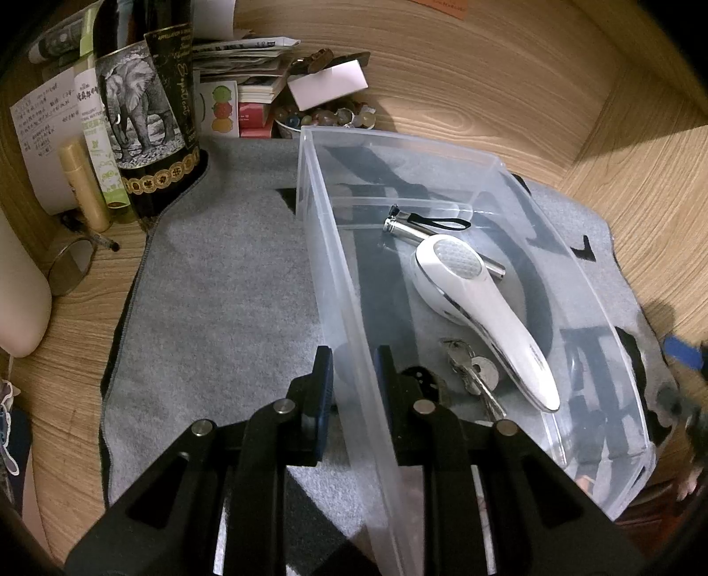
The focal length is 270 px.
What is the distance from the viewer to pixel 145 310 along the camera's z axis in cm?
13.9

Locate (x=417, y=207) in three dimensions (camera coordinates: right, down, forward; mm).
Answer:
(55, -68, 223)

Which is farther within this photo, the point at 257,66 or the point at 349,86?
the point at 349,86

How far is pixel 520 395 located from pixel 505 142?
0.384 m

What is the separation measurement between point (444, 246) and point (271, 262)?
11.3cm

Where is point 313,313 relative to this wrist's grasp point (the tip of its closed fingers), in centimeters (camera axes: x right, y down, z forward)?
(-2.3, -1.8, 3.2)

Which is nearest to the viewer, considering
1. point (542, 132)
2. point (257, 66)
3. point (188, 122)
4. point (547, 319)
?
point (188, 122)

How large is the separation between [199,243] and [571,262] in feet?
0.844

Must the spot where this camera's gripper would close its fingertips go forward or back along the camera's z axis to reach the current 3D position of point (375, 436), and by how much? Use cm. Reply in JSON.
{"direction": "back", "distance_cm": 6.6}

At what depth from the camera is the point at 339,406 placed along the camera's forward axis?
0.126 meters

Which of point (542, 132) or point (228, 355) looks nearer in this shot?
point (228, 355)

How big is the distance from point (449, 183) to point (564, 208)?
27.6 cm

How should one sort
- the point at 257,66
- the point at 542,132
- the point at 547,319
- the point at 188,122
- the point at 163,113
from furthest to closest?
1. the point at 542,132
2. the point at 547,319
3. the point at 257,66
4. the point at 188,122
5. the point at 163,113

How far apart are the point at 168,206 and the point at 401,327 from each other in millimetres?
184

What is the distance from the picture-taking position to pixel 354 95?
0.921 feet

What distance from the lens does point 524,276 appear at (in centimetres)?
21.0

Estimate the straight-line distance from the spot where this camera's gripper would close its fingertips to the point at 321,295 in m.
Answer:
0.036

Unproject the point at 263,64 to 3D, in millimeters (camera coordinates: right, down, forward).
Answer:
(-75, -183, 160)

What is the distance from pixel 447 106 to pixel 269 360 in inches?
14.66

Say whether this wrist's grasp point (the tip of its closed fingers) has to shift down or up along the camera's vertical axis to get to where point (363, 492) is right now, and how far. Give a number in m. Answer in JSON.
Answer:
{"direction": "down", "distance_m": 0.066}

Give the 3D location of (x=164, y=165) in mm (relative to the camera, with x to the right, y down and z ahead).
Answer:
(-128, -82, 139)

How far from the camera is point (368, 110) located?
253 millimetres

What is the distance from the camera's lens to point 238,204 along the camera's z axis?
0.650 feet

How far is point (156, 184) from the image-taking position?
0.144 metres

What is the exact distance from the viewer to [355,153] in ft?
0.547

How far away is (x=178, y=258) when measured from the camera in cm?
16.2
